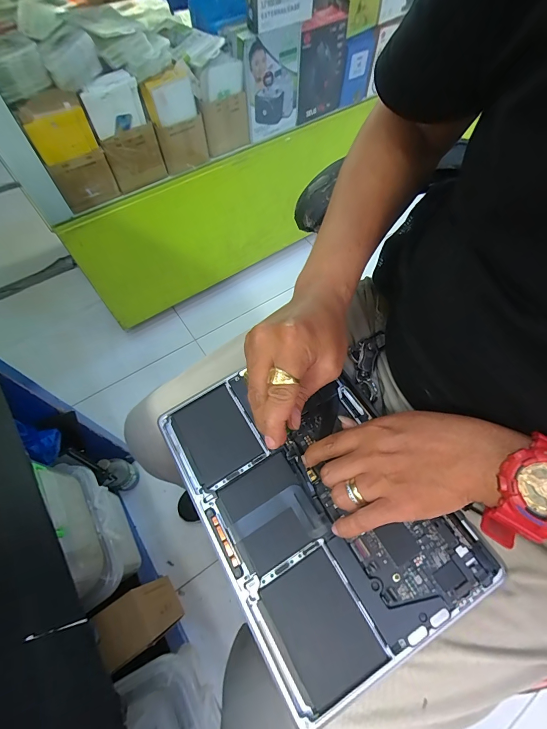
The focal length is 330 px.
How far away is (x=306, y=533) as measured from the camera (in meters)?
0.312

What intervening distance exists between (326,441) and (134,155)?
767 millimetres

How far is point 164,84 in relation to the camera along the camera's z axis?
26.84 inches

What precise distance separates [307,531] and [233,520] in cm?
7.1

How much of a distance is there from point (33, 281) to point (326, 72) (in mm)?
1219

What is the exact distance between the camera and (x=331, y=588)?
0.969ft

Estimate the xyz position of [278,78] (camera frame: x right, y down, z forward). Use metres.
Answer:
(0.013, -0.689, 0.801)

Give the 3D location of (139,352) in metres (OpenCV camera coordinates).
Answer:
(-0.450, -0.041, 1.115)

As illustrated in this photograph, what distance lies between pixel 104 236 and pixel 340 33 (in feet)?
2.528

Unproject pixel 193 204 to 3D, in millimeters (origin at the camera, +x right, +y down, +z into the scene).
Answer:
(-216, -435, 903)

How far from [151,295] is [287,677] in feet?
3.223

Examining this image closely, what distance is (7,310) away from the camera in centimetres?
121.2

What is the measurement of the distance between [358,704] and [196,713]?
13.19 inches

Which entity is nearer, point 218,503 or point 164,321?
point 218,503

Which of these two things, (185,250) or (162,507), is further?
(185,250)

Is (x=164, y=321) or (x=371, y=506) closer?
(x=371, y=506)

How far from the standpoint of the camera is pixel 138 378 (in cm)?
107.3

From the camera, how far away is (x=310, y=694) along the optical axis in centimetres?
26.4

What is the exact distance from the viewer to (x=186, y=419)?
1.233 ft

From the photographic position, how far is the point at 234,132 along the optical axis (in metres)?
0.827

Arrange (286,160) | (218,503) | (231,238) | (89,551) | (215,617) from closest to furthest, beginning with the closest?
(218,503)
(89,551)
(215,617)
(286,160)
(231,238)

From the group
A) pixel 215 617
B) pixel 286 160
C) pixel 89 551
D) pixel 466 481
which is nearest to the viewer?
pixel 466 481

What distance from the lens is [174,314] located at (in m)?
1.167
